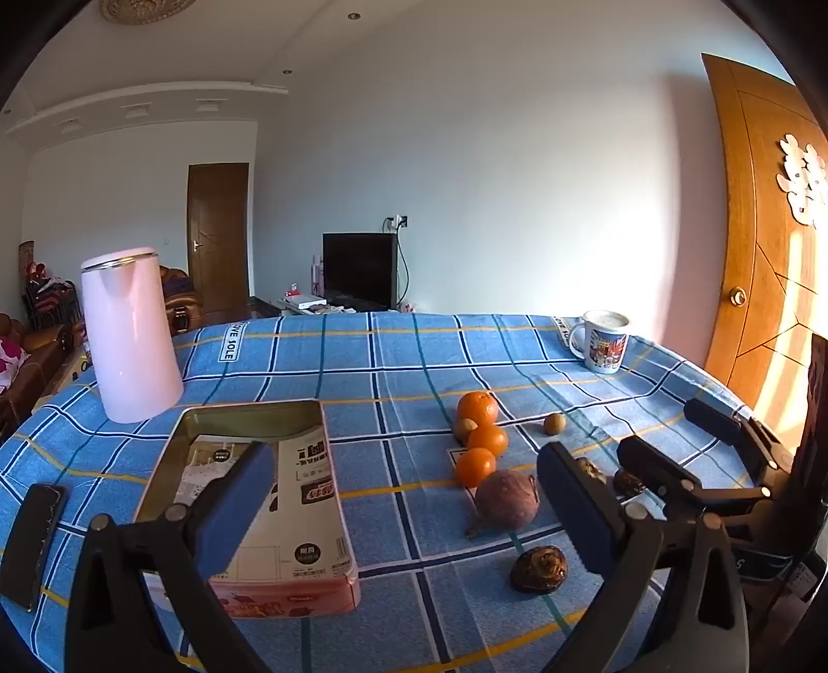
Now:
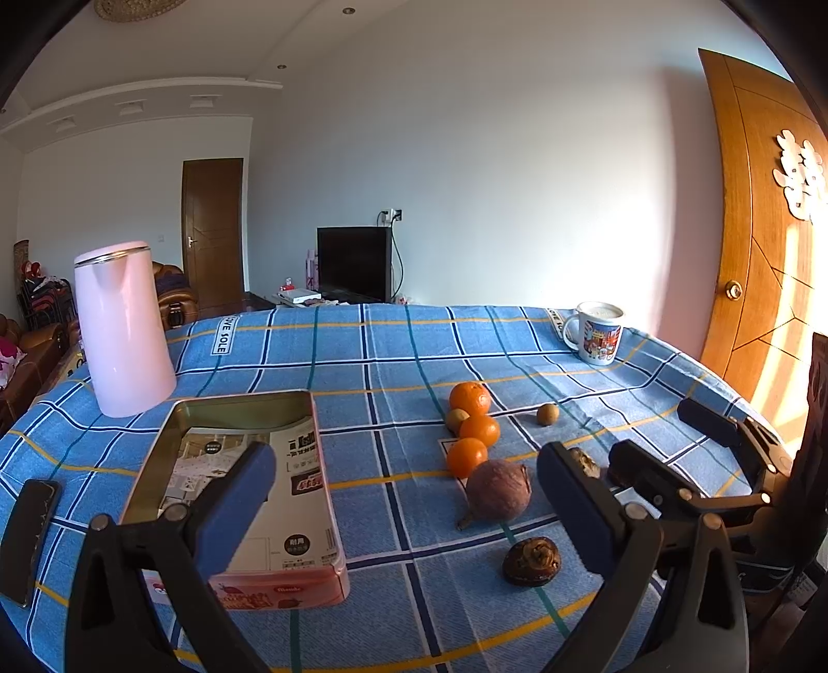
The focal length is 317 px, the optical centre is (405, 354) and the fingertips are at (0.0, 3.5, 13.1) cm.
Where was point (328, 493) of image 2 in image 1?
[340, 503]
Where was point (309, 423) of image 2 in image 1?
[319, 432]
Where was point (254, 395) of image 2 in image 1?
[263, 404]
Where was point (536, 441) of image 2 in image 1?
[541, 448]
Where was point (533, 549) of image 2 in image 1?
[541, 557]
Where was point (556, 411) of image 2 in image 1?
[562, 420]
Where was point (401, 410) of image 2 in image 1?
[410, 419]
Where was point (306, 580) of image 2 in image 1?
[318, 589]
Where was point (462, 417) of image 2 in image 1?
[471, 426]
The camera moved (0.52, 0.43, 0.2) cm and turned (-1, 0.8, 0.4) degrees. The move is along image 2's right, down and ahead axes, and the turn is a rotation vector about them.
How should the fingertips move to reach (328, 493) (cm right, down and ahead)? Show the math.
In image 1: (340, 503)
Lens distortion: small
Corrected for the turn = (340, 503) rotated by (1, -0.8, -0.4) degrees = (337, 497)
Shift in x = 337 - 328 = 9 px, too small to triangulate
Depth ≈ 18.3 cm
Right of the camera ≈ -4.8 cm
Down from the camera ≈ 8.8 cm
Offset = (right, down, depth) - fingertips = (-4.8, 8.8, 18.3) - (0.0, 3.5, 13.1) = (-4.8, 5.3, 5.2) cm
Is that point where the fingertips would close? no
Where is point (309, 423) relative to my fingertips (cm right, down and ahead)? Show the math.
In image 1: (319, 432)
Lens distortion: small
Corrected for the turn = (319, 432) rotated by (1, -0.8, -0.4) degrees = (315, 427)
Shift in x = 315 - 309 = 6 px, too small to triangulate
Depth ≈ 30.2 cm
Right of the camera ≈ -9.6 cm
Down from the camera ≈ 7.0 cm
Offset = (right, down, depth) - fingertips = (-9.6, 7.0, 30.2) - (0.0, 3.5, 13.1) = (-9.6, 3.5, 17.1) cm
Is that point where the fingertips would close? no
